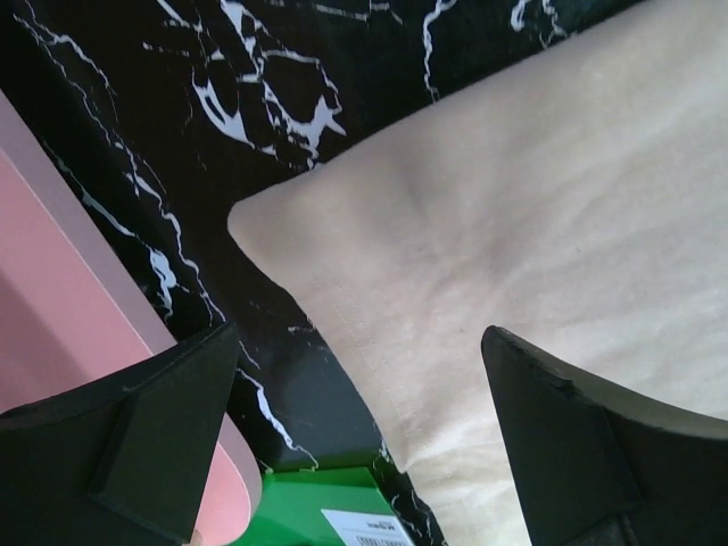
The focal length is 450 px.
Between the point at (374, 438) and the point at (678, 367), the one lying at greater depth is the point at (374, 438).
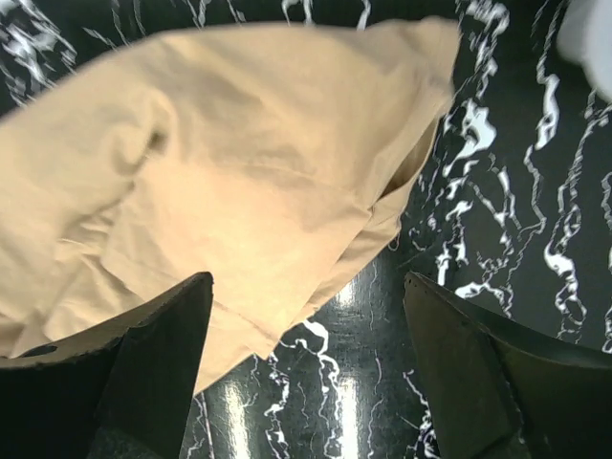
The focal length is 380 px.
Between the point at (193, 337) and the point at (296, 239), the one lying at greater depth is the point at (296, 239).
